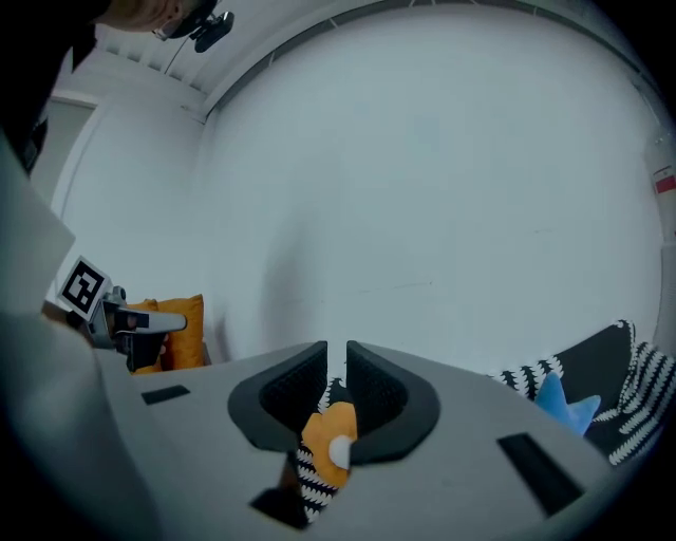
Prompt: Compute the norm of the vector from the point at (351, 281) to the point at (362, 174).
[a] 0.218 metres
[b] 0.325 metres
Response: [b]

Prompt: Given the point at (301, 267) and the point at (466, 210), return the one farther from the camera.
[a] the point at (301, 267)
[b] the point at (466, 210)
Response: [a]

Prompt: hey which is further back, the point at (260, 180) or the point at (351, 281)
[a] the point at (351, 281)
[b] the point at (260, 180)
Response: [b]

Prompt: depth of the point at (362, 174)
[a] 0.446 metres
[b] 0.722 metres
Response: [a]

Prompt: What is the distance between the camera and the point at (432, 296)?
[a] 0.172 metres
[b] 0.375 metres
Response: [b]

Prompt: Could you work out the distance between the point at (466, 210) and the point at (260, 180)?
[a] 1.433 metres
[b] 0.786 metres
Response: [b]

